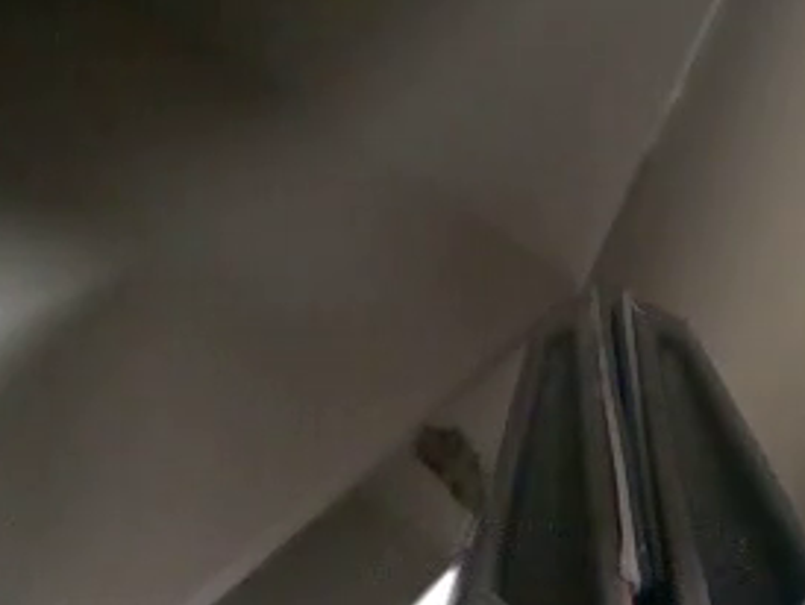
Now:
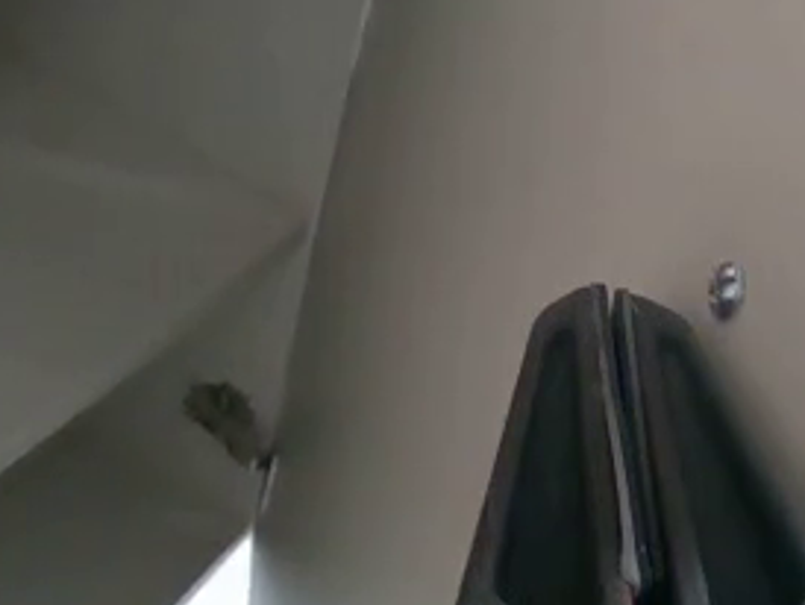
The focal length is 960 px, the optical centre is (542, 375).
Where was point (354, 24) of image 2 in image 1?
[659, 119]
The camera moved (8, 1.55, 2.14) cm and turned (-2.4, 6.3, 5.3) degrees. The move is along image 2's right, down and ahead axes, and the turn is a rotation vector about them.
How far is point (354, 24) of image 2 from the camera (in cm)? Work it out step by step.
In image 1: (659, 119)
Lens distortion: small
Without the rotation = (659, 119) rotated by (2.4, -6.3, -5.3) degrees = (528, 72)
Parallax in x = 528 - 354 = 174 px
Pixels from centre = 528 - 542 = -14 px
Depth = (focal length × move right - pixels from centre × move ahead) / parallax = (960 × 8 - (-14) × 2.14) / 174 = (7680 - (-29.96)) / 174 = 7709.96 / 174 = 44.3 cm
